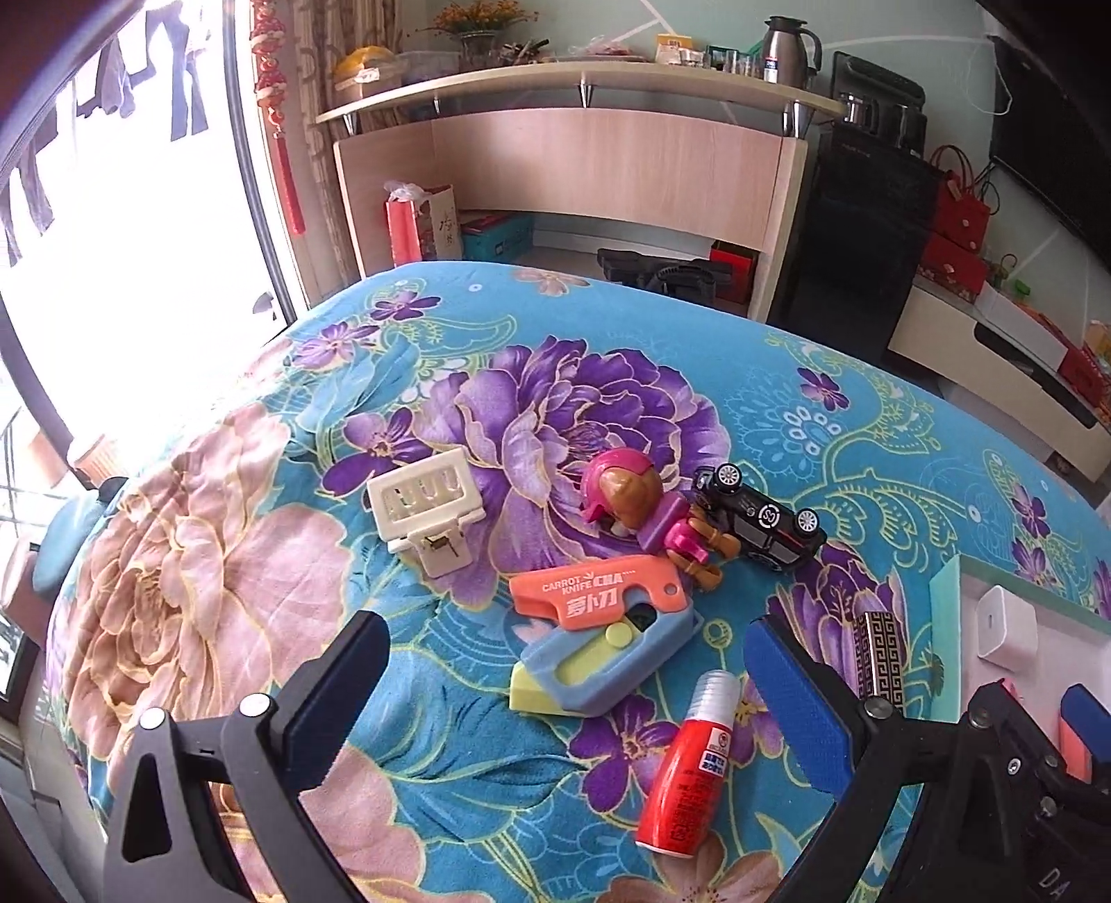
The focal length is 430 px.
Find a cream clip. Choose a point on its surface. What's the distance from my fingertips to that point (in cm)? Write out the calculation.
Where the fingertips would meet: at (562, 601), depth ≈ 13.1 cm
Cream clip: at (428, 508), depth ≈ 18.7 cm
Forward = object depth − fingertip depth = 18.7 − 13.1 = 5.6 cm
Right of the fingertips ≈ -6.1 cm
Down from the fingertips ≈ -2.7 cm
Distance = √(forward² + right² + down²) = √(5.6² + (-6.1)² + (-2.7)²) = 8.7 cm
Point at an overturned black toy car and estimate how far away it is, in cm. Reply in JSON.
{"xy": [761, 518], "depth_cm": 18.0}
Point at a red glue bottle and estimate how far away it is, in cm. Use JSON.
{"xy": [688, 761], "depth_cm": 12.2}
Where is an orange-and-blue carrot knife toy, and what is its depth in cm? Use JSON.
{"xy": [601, 629], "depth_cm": 15.9}
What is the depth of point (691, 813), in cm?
10.9
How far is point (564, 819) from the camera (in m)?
0.12
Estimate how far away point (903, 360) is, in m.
1.01
